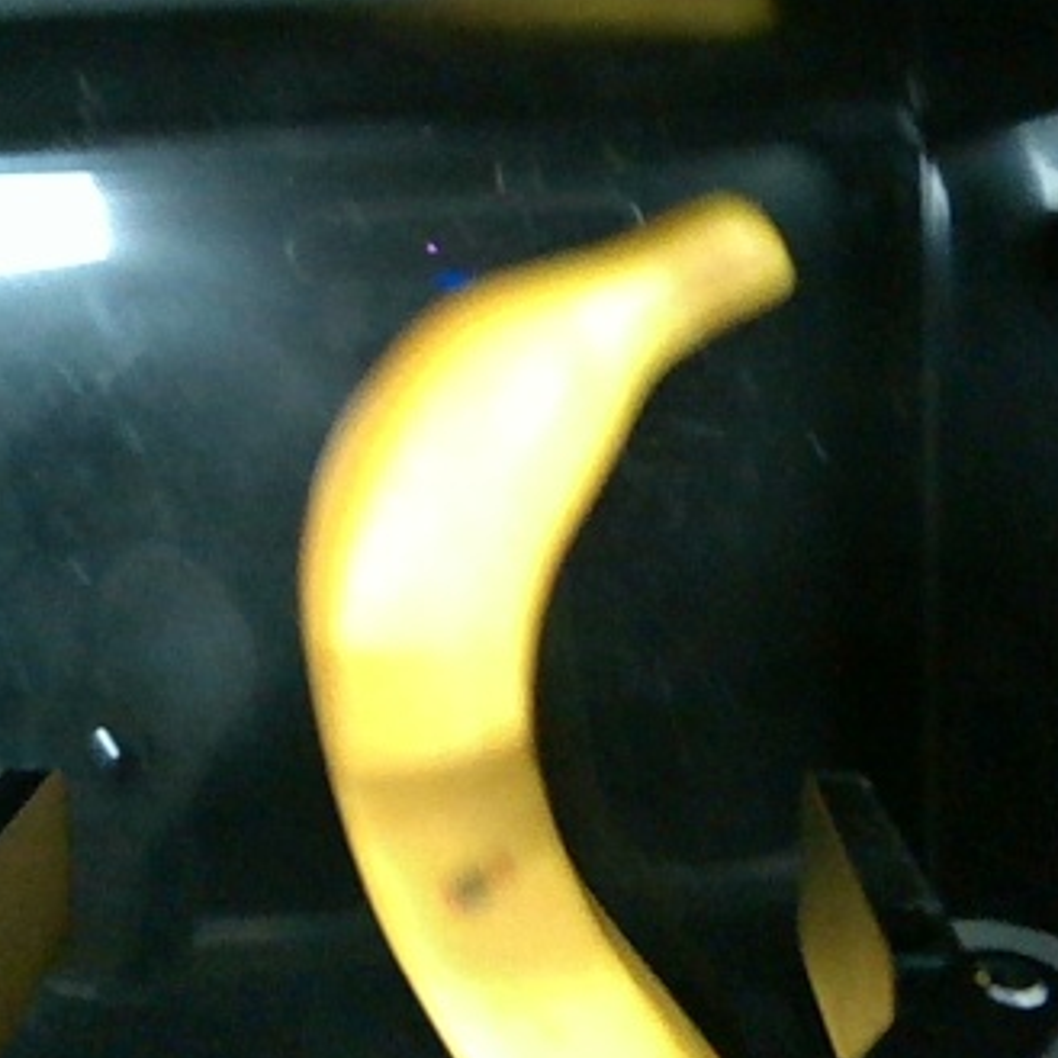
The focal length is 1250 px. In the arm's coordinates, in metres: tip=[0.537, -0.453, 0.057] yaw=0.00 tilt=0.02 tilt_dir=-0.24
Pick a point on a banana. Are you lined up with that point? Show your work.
Banana: at (455, 680)
Where the gripper would land: (440, 777)
Error right in the image ≈ 0.002 m
Error up in the image ≈ 0.015 m
Image right, in the arm's axes = (cos(yaw), sin(yaw)) = (cos(0.00), sin(0.00)) = (1.000, 0.000)
Image up, in the arm's axes = (-sin(yaw), cos(yaw)) = (0.000, 1.000)
Move = error right × image right + error up × image up = 0.002 × (1.000, 0.000) + 0.015 × (0.000, 1.000) = (0.002, 0.015) m
New position = tip + move = (0.537, -0.453) + (0.002, 0.015) = (0.539, -0.438) m
Distance to move = √(0.002² + 0.015²) = 0.015 m
Lined up (within 0.02 m)? 0.015 < 0.02, so yes
